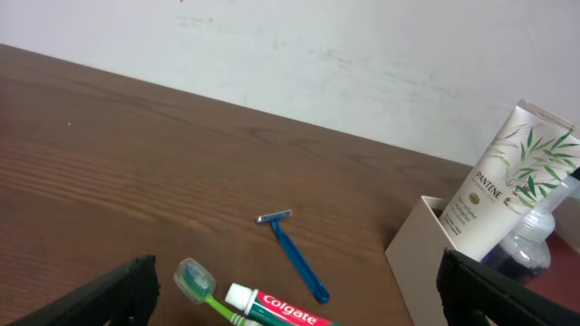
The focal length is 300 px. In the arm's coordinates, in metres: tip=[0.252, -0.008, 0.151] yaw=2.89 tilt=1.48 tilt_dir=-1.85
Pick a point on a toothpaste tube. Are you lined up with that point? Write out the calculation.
Toothpaste tube: pixel (263, 307)
Spot straight below the gripper: below the image
Error right in the image ~ 0.021 m
Error up in the image ~ 0.081 m
Image right, in the arm's axes = (cos(yaw), sin(yaw)) = (cos(2.89), sin(2.89)) = (-0.969, 0.249)
Image up, in the arm's axes = (-sin(yaw), cos(yaw)) = (-0.249, -0.969)
Move = error right * image right + error up * image up = 0.021 * (-0.969, 0.249) + 0.081 * (-0.249, -0.969) = (-0.041, -0.073) m
Target = tip + move = (0.252, -0.008) + (-0.041, -0.073) = (0.211, -0.081) m
Length of the move = sqrt((-0.041)**2 + (-0.073)**2) = 0.084 m
Lined up (within 0.02 m)? 0.084 >= 0.02, so no
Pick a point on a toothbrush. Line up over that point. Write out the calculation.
Toothbrush: pixel (194, 280)
Spot straight below the gripper: below the image
Error right in the image ~ -0.040 m
Error up in the image ~ 0.094 m
Image right, in the arm's axes = (cos(yaw), sin(yaw)) = (cos(2.89), sin(2.89)) = (-0.969, 0.249)
Image up, in the arm's axes = (-sin(yaw), cos(yaw)) = (-0.249, -0.969)
Move = error right * image right + error up * image up = -0.040 * (-0.969, 0.249) + 0.094 * (-0.249, -0.969) = (0.015, -0.101) m
Target = tip + move = (0.252, -0.008) + (0.015, -0.101) = (0.267, -0.109) m
Length of the move = sqrt(0.015**2 + (-0.101)**2) = 0.102 m
Lined up to begin with (within 0.02 m)? 0.102 >= 0.02, so no
